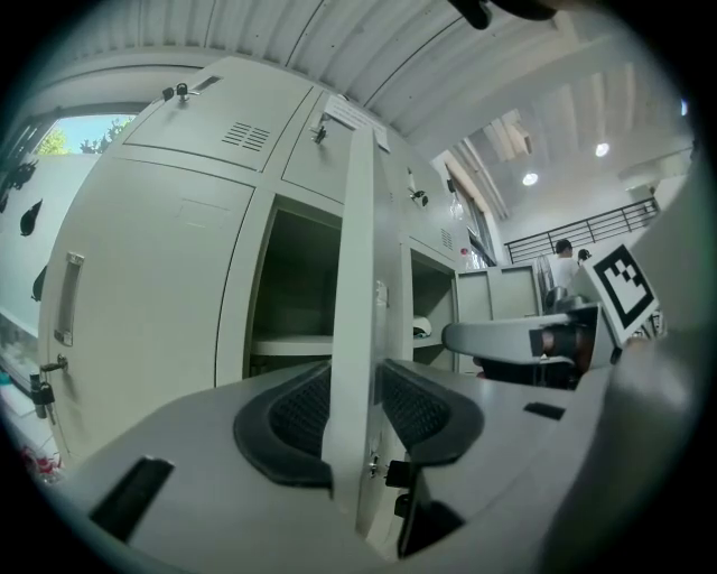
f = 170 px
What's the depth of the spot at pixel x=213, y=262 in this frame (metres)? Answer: 0.16
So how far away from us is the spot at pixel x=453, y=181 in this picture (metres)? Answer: 3.46
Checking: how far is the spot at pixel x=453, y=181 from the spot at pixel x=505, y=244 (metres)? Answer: 2.97
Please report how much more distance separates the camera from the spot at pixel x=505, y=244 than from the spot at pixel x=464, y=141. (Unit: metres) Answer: 1.64
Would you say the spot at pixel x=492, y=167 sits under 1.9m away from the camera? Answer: No
